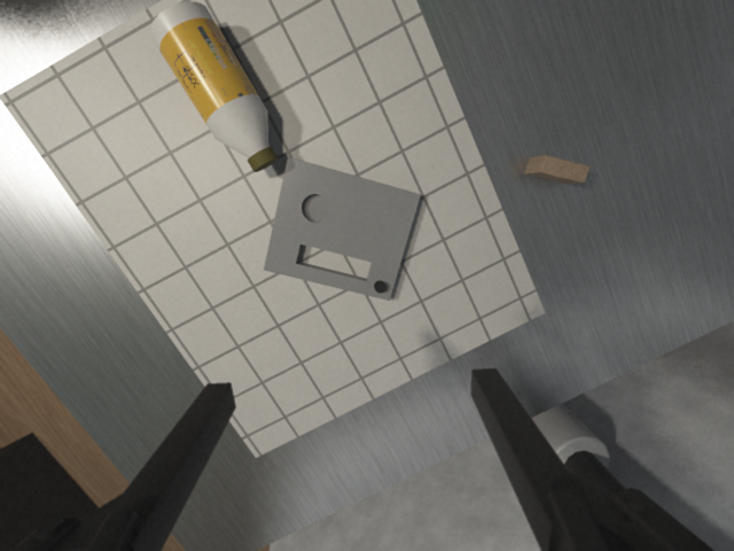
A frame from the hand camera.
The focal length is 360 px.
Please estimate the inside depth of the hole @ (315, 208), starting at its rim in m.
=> 0.009
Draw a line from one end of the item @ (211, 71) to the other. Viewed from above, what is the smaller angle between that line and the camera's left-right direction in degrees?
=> 60
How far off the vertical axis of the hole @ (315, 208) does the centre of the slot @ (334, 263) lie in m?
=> 0.068
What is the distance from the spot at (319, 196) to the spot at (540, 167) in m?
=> 0.253
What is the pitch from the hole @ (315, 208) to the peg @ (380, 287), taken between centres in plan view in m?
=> 0.120
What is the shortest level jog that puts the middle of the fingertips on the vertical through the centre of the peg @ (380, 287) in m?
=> 0.056
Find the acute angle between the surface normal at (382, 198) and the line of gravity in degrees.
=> 0
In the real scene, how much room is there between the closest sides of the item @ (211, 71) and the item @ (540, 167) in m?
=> 0.290
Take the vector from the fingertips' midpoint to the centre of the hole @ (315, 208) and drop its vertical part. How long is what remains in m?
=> 0.066
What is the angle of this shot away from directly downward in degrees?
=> 14
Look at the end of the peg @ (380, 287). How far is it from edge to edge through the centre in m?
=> 0.014
